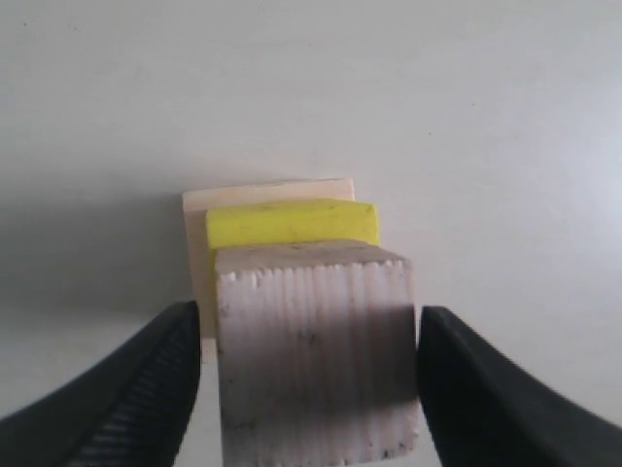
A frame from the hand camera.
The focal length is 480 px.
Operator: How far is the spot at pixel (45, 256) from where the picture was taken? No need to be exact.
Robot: 0.28m
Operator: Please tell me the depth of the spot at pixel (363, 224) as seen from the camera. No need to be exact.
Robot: 0.17m
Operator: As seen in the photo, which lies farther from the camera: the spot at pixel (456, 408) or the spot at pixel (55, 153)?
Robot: the spot at pixel (55, 153)
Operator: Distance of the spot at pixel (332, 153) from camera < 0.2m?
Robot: nope
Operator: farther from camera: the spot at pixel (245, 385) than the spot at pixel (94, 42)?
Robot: nope
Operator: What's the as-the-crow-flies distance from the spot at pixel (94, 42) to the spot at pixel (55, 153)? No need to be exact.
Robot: 0.07m
